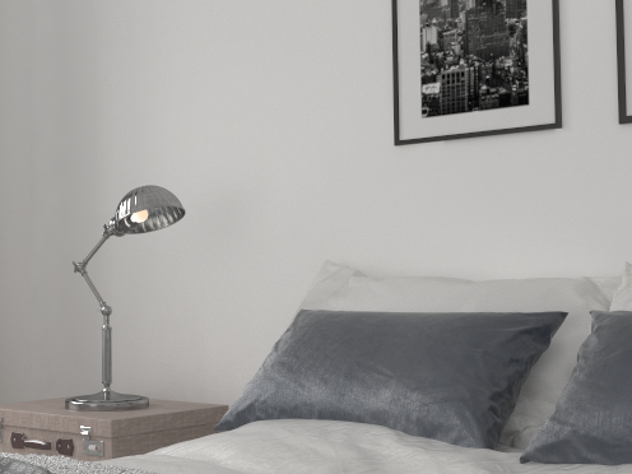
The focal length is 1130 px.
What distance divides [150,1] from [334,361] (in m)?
1.91

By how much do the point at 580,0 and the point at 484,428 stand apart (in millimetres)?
1292

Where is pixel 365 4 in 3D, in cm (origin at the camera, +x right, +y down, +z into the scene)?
(15, -74, 361)

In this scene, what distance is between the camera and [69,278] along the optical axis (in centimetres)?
445

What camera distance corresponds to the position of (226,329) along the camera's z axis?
155 inches

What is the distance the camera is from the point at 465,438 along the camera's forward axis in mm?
2560

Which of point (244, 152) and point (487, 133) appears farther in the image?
point (244, 152)

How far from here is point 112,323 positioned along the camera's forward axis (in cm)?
429

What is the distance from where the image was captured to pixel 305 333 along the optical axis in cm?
305

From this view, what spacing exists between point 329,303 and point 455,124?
655 mm

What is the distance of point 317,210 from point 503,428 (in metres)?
1.18

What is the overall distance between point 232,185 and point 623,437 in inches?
75.8

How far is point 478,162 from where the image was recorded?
335 cm

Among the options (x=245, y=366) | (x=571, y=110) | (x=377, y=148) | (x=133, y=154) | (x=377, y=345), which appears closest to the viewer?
(x=377, y=345)

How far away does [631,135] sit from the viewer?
121 inches

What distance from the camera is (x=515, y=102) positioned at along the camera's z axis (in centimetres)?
328

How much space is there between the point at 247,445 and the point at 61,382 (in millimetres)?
2006

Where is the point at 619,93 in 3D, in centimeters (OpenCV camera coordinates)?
(81, -38, 309)

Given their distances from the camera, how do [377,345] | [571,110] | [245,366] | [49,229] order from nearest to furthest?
[377,345] < [571,110] < [245,366] < [49,229]

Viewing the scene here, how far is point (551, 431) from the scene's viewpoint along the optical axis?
2435mm

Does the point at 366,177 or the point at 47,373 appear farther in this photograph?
the point at 47,373

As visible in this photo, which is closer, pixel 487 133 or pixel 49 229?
pixel 487 133

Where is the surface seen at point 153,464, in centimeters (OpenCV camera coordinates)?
(-35, 49, 241)
